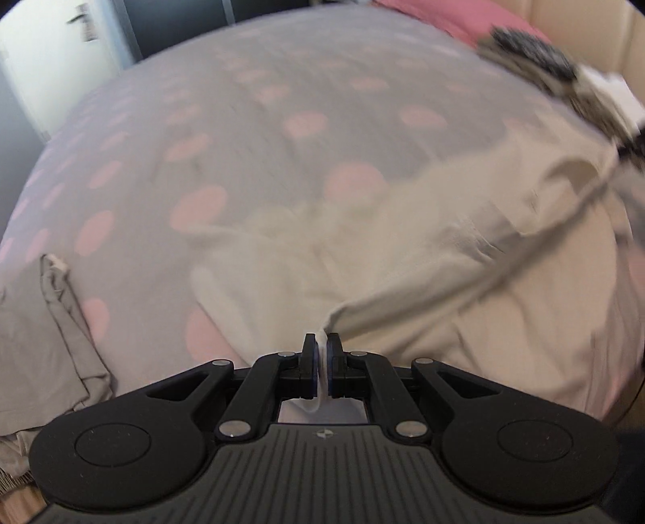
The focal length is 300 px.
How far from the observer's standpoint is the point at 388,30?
2.422 feet

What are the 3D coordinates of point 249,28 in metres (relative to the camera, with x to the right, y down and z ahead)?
(-0.318, -1.035, 0.949)

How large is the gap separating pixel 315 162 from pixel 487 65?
0.61m

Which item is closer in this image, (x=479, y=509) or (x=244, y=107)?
(x=479, y=509)

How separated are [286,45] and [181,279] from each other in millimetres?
777

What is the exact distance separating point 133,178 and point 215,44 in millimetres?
863

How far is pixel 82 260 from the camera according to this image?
1.051 feet

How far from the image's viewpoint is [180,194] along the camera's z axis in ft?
1.16

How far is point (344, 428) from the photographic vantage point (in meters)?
0.06

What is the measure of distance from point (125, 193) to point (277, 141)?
0.812 feet

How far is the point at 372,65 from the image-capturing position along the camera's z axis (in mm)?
536

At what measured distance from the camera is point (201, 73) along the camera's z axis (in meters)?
0.64

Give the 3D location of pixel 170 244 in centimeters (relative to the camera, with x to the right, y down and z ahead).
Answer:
(-17.2, -3.0, 30.8)

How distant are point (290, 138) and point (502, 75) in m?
0.56

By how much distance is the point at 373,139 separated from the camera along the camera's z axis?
0.37 meters

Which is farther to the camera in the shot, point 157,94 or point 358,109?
point 157,94

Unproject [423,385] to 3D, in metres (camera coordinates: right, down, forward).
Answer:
(0.030, 0.034, 0.083)

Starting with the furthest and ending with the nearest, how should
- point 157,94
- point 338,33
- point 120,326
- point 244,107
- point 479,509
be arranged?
point 338,33 > point 157,94 > point 244,107 > point 120,326 > point 479,509

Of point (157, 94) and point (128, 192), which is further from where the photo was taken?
point (157, 94)

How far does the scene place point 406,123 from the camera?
0.39 metres

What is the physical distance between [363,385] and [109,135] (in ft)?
2.54

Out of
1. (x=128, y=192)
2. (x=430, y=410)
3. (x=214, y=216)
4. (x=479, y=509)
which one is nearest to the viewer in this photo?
(x=479, y=509)

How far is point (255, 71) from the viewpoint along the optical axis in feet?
1.89
